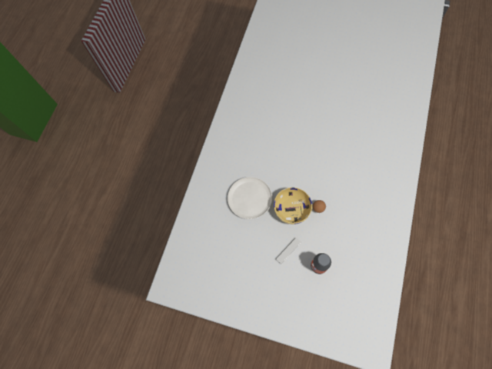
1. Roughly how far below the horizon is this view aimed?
69°
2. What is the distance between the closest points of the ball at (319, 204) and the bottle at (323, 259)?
5.0 in
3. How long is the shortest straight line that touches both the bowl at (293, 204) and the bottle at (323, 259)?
4.1 in
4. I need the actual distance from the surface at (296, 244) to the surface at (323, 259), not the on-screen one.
4.9 in
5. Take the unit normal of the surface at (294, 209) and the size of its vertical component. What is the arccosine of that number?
0°
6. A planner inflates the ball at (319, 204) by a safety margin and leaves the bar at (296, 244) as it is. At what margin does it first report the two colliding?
3.8 in
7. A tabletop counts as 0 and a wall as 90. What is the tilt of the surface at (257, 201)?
0°
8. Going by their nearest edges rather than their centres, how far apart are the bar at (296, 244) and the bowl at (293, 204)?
1.5 in
